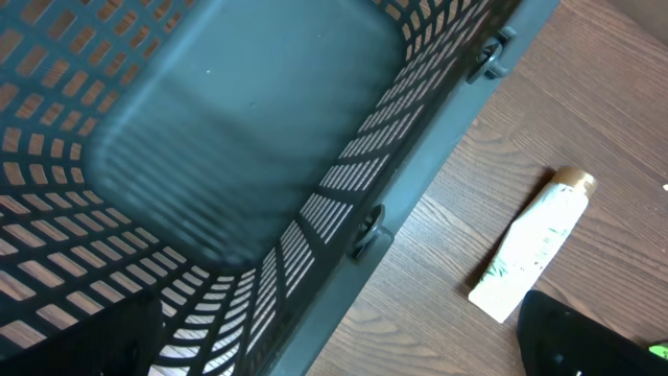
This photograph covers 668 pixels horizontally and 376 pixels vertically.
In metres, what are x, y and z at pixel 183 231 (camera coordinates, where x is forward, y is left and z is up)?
(0.372, 0.169, -0.046)

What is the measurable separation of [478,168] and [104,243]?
421mm

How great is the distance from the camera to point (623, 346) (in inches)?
2.52

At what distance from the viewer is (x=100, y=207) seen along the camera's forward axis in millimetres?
339

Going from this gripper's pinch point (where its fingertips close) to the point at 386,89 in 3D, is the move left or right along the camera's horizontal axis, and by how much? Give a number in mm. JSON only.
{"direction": "right", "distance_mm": 60}

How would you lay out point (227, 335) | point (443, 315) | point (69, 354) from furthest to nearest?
point (443, 315)
point (227, 335)
point (69, 354)

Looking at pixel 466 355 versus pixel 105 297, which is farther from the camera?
pixel 466 355

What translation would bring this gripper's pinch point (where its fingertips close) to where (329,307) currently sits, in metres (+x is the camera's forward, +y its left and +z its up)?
(0.045, 0.002, -0.015)

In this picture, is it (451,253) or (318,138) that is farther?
(451,253)

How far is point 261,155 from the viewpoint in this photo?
38.4 cm

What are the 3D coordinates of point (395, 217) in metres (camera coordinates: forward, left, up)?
(0.145, -0.025, -0.012)

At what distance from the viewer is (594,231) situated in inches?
17.99

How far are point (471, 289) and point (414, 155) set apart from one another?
14.01 inches

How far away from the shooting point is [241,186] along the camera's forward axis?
0.38 metres

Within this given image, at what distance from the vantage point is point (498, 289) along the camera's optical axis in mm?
415

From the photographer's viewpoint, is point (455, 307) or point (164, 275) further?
point (455, 307)

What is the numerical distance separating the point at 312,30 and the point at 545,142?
33.8cm

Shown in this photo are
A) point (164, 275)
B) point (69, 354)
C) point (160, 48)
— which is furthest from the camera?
point (160, 48)

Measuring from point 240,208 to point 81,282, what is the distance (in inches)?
6.80

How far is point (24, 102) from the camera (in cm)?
27.6

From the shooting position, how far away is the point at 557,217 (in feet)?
1.37

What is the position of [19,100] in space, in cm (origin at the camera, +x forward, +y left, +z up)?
(27.0, 25.5, 7.1)

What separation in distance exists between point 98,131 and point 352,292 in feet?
1.17

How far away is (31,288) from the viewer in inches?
7.63

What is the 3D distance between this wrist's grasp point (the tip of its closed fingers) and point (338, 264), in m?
0.05

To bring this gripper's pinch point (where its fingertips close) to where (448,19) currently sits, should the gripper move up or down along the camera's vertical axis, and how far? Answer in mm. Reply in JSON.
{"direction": "up", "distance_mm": 188}

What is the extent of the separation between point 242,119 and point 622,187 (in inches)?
20.20
